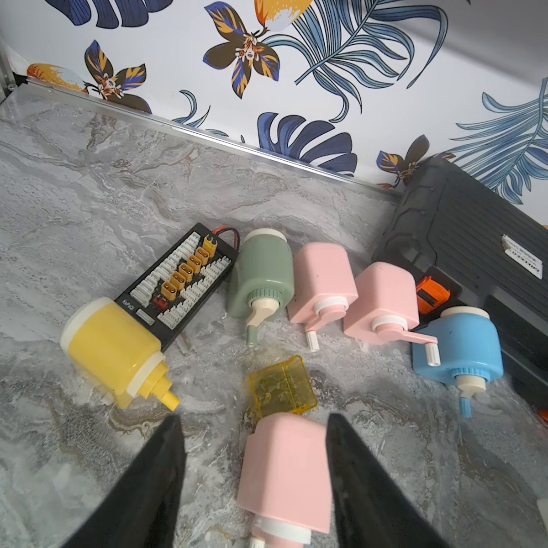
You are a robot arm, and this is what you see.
fingertips—the yellow sharpener at pixel (113, 353) distance? Answer in m. Leave out the unit. 0.162
fingertips to the green sharpener at pixel (257, 277) under 0.34m? Reply YES or NO. YES
Which way should I jog the tool to line it up with the black charging board at pixel (184, 276), left or right? left
How far is the lone pink sharpener at pixel (279, 469) displaced vertically from the end effector's aim, in the end effector frame? Answer in m. 0.134 down
quick check: the lone pink sharpener at pixel (279, 469) left or right of the tool tip right
You're trying to reach the blue sharpener at pixel (455, 341). Move left or right? right
